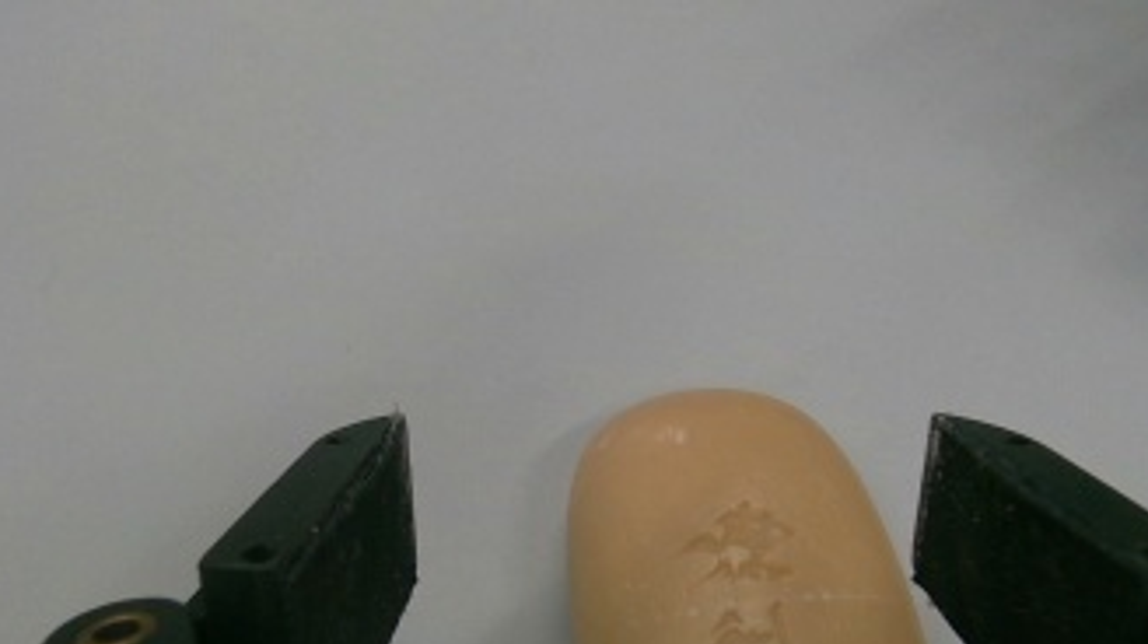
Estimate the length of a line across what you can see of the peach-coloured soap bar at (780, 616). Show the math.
Physical span ≈ 5.6 cm
Edges: (575, 616), (915, 616)
Span in pixels = 915 - 575 = 340 px
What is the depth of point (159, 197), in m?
0.20
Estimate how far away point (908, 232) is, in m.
0.20
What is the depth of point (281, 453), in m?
0.16
